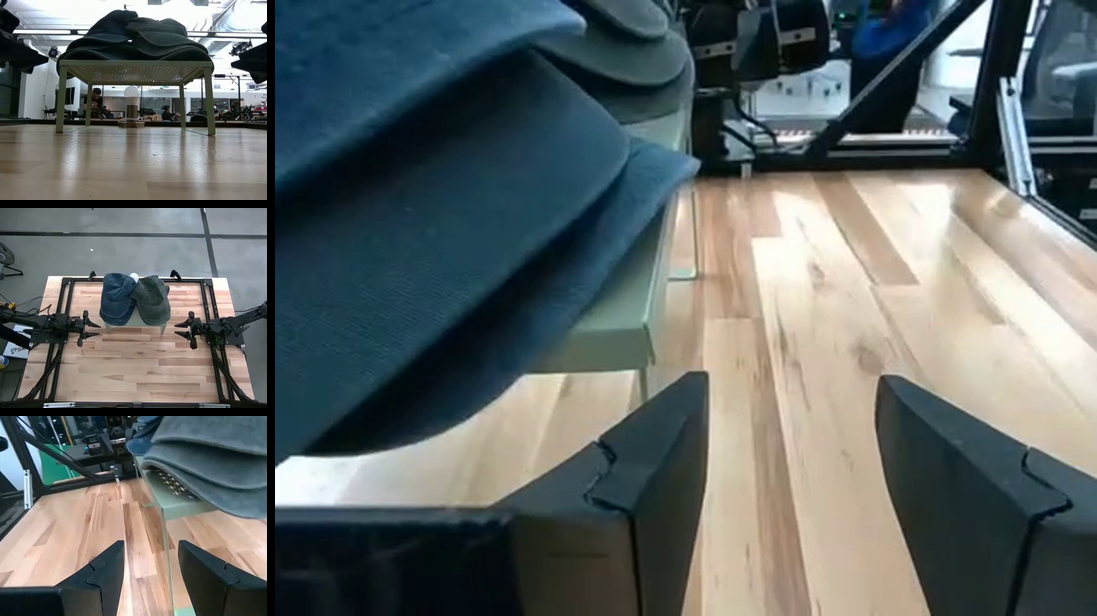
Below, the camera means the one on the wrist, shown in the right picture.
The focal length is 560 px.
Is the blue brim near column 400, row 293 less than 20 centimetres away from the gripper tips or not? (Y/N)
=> Y.
